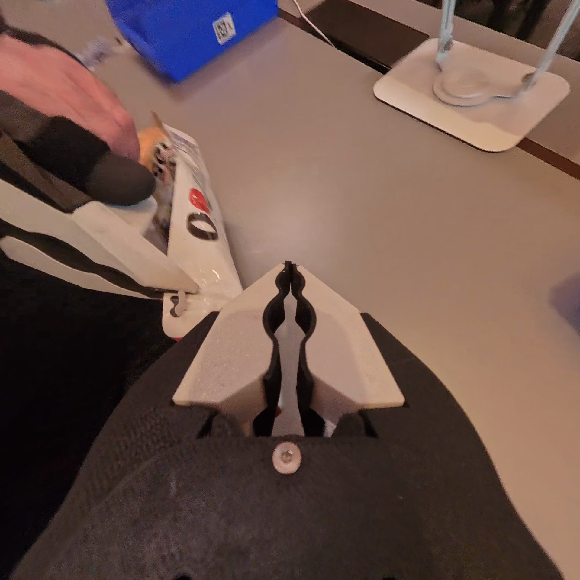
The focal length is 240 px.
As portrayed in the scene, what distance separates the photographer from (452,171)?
323 millimetres

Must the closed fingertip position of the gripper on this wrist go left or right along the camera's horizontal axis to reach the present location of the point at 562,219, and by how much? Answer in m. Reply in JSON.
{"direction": "right", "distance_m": 0.312}

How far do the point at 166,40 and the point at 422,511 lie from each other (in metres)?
0.66

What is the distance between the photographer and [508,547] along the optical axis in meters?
0.04

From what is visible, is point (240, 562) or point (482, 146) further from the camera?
point (482, 146)

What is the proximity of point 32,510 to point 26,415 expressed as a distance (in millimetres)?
83

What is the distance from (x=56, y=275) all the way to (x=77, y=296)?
185 millimetres

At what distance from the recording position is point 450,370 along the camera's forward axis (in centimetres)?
24.8

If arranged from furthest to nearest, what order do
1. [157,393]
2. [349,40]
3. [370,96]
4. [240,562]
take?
[349,40]
[370,96]
[157,393]
[240,562]

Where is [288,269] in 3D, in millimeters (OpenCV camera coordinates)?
(-1, -11, 128)

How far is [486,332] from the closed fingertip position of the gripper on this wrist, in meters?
0.24

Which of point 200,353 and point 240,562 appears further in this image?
point 200,353

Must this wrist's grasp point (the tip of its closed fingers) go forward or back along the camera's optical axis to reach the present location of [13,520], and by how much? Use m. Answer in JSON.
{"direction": "forward", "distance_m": 0.039}

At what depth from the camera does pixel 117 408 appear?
0.203ft

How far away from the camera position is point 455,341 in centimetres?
25.6

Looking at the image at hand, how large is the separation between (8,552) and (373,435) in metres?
0.34

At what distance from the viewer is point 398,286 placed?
285 millimetres

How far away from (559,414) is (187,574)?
1.073 ft

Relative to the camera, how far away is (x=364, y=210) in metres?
0.33

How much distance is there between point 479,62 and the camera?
36.7 cm

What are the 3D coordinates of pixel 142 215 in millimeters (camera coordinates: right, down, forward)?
(-85, -43, 140)

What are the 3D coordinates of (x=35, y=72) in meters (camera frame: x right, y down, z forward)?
(-0.133, -0.113, 0.127)

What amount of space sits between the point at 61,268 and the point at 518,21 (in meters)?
2.81

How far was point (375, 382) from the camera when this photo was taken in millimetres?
69

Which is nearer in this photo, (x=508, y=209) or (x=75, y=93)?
(x=75, y=93)

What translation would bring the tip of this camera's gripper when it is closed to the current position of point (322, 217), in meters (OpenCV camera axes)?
(0.044, -0.085, 0.182)

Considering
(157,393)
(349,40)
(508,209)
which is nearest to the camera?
(157,393)
